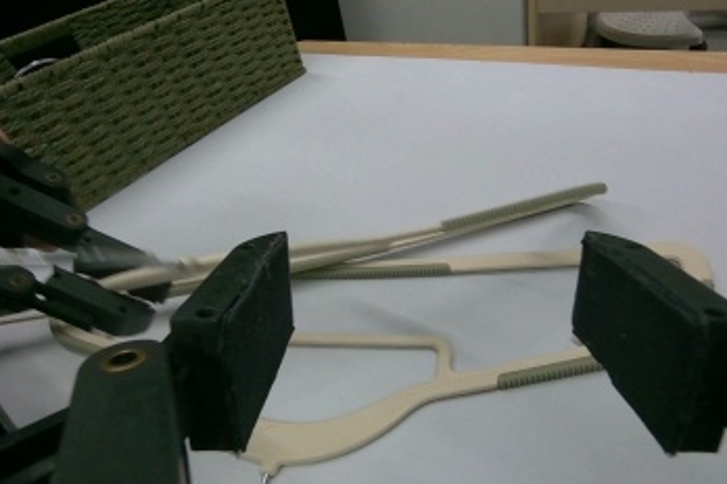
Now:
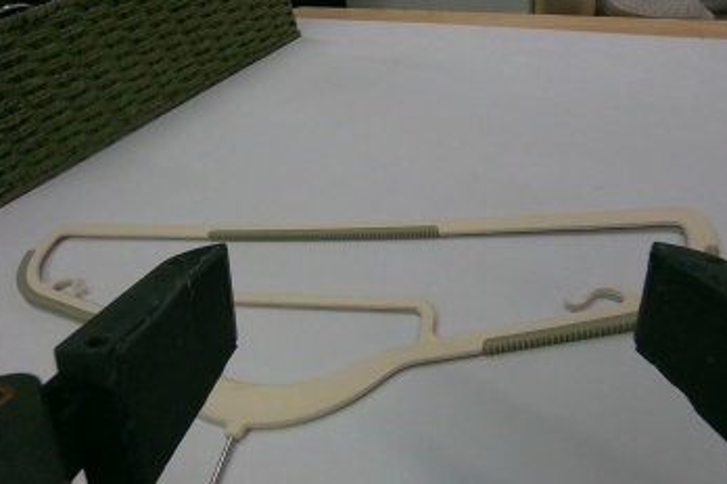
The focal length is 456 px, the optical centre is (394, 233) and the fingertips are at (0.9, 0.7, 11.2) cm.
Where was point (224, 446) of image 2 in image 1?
[261, 481]
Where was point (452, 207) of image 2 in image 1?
[462, 244]
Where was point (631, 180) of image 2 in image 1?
[630, 215]
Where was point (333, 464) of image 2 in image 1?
out of view
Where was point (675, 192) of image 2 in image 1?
[671, 227]
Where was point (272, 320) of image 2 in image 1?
[300, 358]
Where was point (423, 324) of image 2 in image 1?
[440, 360]
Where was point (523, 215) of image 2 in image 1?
[529, 252]
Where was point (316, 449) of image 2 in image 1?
[346, 483]
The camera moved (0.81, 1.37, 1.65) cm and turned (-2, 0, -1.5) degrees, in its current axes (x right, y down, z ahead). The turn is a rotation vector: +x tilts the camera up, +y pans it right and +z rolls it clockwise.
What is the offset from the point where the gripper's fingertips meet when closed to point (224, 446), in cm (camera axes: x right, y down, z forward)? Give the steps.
In image 1: (261, 481)
Lens distortion: small
Corrected for the turn = (261, 481) rotated by (2, 0, 1.5) degrees = (257, 457)
Disparity in x = 257 - 224 = 33 px
Pixels from centre = 257 - 394 = -137 px
Depth = (focal length × move right - pixels from centre × move ahead) / disparity = (456 × 0.81 - (-137) × 1.65) / 33 = (369.36 - (-226.05)) / 33 = 595.41 / 33 = 18.0 cm
Right of the camera = (x - centre x) × depth / focal length = (224 - 394) × 18.0 / 456 = -6.7 cm
Down from the camera = (y - centre y) × depth / focal length = (446 - 233) × 18.0 / 456 = 8.4 cm
From the fingertips = (right, down, depth) - fingertips = (-6.7, 8.4, 18.0) - (0.9, 0.7, 11.2) = (-7.6, 7.7, 6.8) cm
Between the fingers? no
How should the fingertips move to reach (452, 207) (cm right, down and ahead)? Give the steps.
In image 1: (462, 244)
Lens distortion: small
Corrected for the turn = (462, 244) rotated by (2, 0, 1.5) degrees = (462, 230)
Disparity in y = 230 - 207 = 23 px
Pixels from centre = 230 - 233 = -3 px
Depth = (focal length × move down - pixels from centre × move ahead) / disparity = (456 × 1.37 - (-3) × 1.65) / 23 = (624.72 - (-4.95)) / 23 = 629.67 / 23 = 27.4 cm
Right of the camera = (x - centre x) × depth / focal length = (452 - 394) × 27.4 / 456 = 3.5 cm
Down from the camera = (y - centre y) × depth / focal length = (207 - 233) × 27.4 / 456 = -1.6 cm
From the fingertips = (right, down, depth) - fingertips = (3.5, -1.6, 27.4) - (0.9, 0.7, 11.2) = (2.6, -2.3, 16.2) cm
Between the fingers? no
